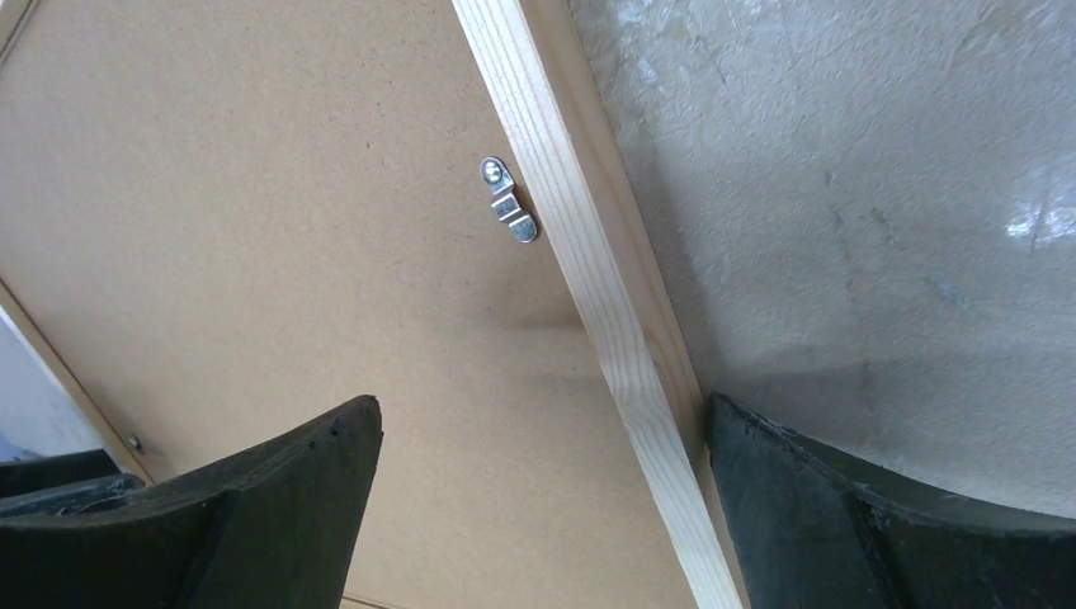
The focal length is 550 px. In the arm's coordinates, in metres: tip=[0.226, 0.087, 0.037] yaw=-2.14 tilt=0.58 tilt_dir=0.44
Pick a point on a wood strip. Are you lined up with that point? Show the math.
Wood strip: at (520, 32)
Where the gripper would land: (575, 371)
Offset right in the image ~ -0.007 m
Offset up in the image ~ 0.091 m
Image right, in the arm's axes = (cos(yaw), sin(yaw)) = (cos(-2.14), sin(-2.14)) = (-0.539, -0.842)
Image up, in the arm's axes = (-sin(yaw), cos(yaw)) = (0.842, -0.539)
Move = offset right * image right + offset up * image up = -0.007 * (-0.539, -0.842) + 0.091 * (0.842, -0.539) = (0.080, -0.043) m
Goal = tip + move = (0.226, 0.087) + (0.080, -0.043) = (0.306, 0.044) m
Length of the move = sqrt(0.080**2 + (-0.043)**2) = 0.091 m
Lined up (within 0.02 m)? 0.091 >= 0.02, so no
